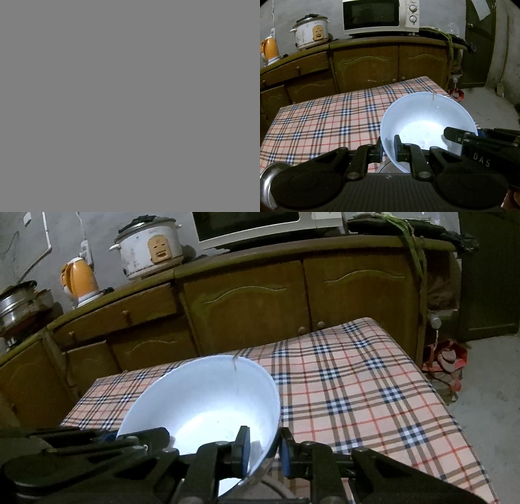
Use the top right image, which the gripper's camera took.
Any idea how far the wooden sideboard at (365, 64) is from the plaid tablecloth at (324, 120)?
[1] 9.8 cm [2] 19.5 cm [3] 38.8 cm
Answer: [3]
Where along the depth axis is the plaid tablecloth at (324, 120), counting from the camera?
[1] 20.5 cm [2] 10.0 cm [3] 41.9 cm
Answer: [3]
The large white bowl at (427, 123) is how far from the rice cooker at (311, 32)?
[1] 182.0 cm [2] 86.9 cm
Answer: [2]
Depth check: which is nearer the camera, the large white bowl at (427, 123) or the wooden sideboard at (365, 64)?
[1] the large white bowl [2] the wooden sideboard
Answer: [1]
